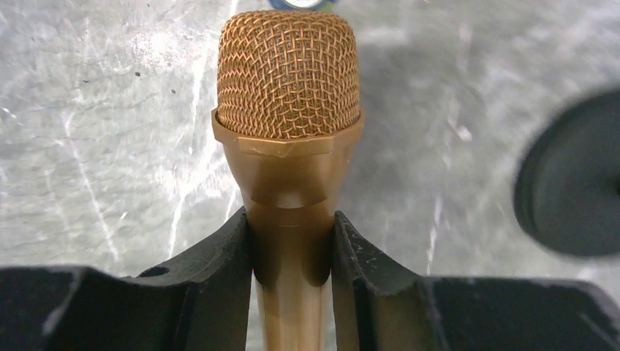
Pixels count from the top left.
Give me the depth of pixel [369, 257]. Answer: The depth is 3.5 in.
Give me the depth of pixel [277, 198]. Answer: The depth is 3.9 in.
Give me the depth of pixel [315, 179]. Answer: The depth is 3.7 in.
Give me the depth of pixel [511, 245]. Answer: The depth is 8.6 in.
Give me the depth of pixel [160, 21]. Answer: The depth is 6.4 in.
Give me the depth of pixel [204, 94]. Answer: The depth is 6.9 in.
